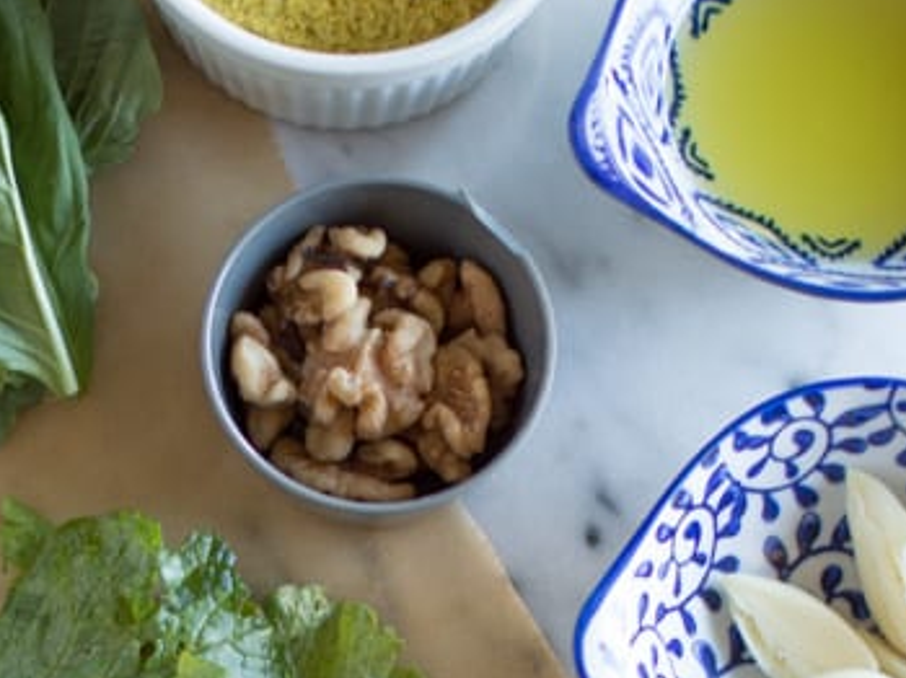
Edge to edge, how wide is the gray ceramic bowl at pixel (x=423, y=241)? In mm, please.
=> 63 mm.
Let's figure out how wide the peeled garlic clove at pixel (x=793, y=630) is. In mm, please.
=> 16 mm.
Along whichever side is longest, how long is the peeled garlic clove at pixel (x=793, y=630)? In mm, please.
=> 31 mm.
